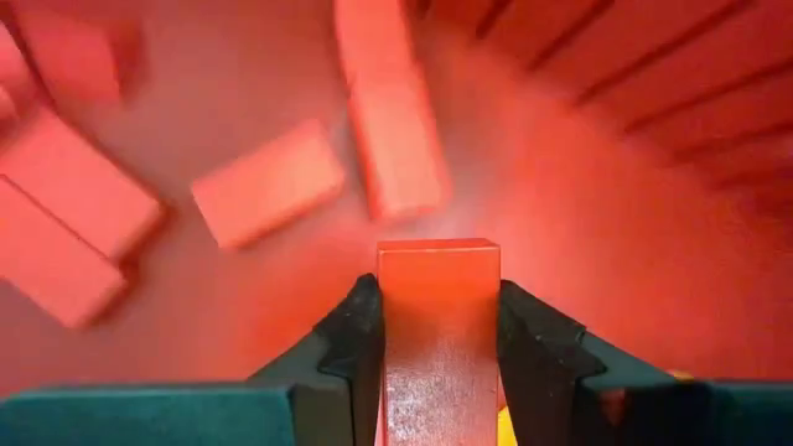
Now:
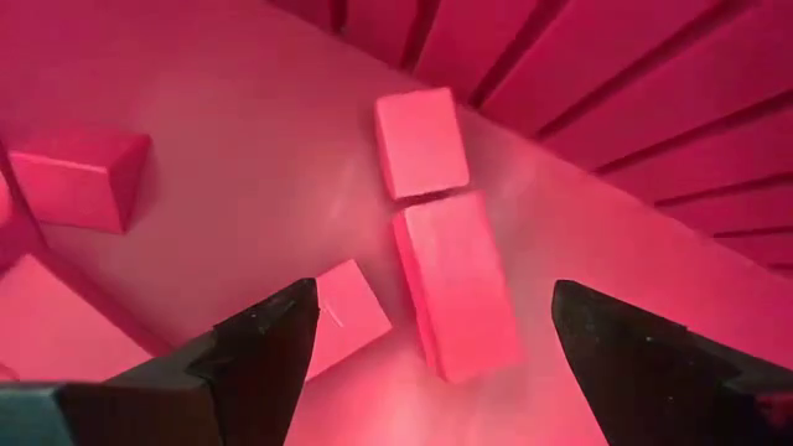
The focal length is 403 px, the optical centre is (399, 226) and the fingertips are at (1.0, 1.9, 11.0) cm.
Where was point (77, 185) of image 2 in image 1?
[85, 61]
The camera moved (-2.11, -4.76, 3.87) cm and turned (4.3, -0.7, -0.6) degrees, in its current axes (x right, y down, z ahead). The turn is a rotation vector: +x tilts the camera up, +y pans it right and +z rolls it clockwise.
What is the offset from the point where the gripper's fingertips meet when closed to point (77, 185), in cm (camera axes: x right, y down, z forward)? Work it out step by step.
Match in image 1: (85, 61)
Lens distortion: small
With the camera's turn undone = (85, 61) rotated by (-4.3, 0.7, 0.6) degrees = (103, 94)
Parallax in y = 94 - 185 = -91 px
Pixels from centre = 94 - 226 = -132 px
Depth = (focal length · move down - pixels from centre · move ahead) / parallax = (403 · (-4.76) - (-132) · 3.87) / (-91) = (-1918.28 - (-510.84)) / (-91) = -1407.44 / (-91) = 15.5 cm
Right of the camera ≈ -12.6 cm
Down from the camera ≈ -1.6 cm
Offset = (right, down, depth) - fingertips = (-12.6, -1.6, 15.5) - (1.0, 1.9, 11.0) = (-13.6, -3.5, 4.5) cm
Between the fingers? no
